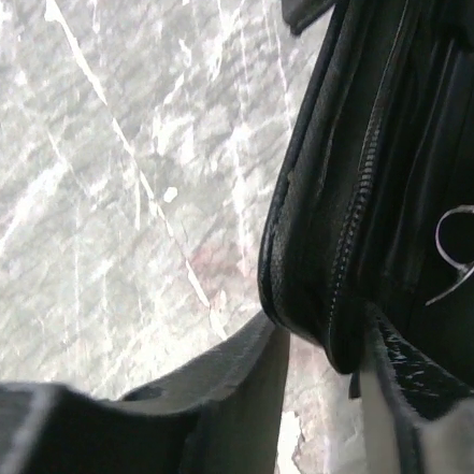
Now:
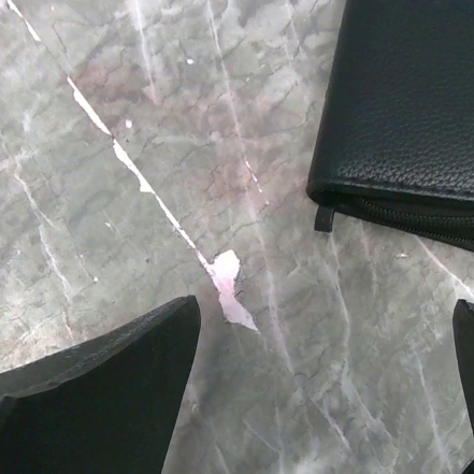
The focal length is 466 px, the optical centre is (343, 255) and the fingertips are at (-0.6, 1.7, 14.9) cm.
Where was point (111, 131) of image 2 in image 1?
[209, 303]
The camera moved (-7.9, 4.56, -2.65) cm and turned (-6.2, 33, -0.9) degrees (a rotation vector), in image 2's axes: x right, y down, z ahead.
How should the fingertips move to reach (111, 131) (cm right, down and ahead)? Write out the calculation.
In image 1: (209, 303)
Lens distortion: small
Without the rotation = (209, 303) rotated by (6.2, -33, 0.9) degrees = (-192, 255)
Disparity in x = -192 − 111 = -303 px
Pixels from centre = -192 − 343 = -535 px
Depth = (focal length × move right − pixels from centre × move ahead) ÷ disparity = (466 × (-7.9) − (-535) × (-2.65)) ÷ (-303) = (-3681.4 − 1417.75) ÷ (-303) = -5099.15 ÷ (-303) = 16.8 cm
Right of the camera = (x − centre x) × depth ÷ focal length = (111 − 343) × 16.8 ÷ 466 = -8.4 cm
Down from the camera = (y − centre y) × depth ÷ focal length = (131 − 255) × 16.8 ÷ 466 = -4.5 cm
From the fingertips = (right, down, depth) − fingertips = (-8.4, -4.5, 16.8) − (-0.6, 1.7, 14.9) = (-7.8, -6.2, 1.9) cm
Would the fingertips close on that exact spot? no
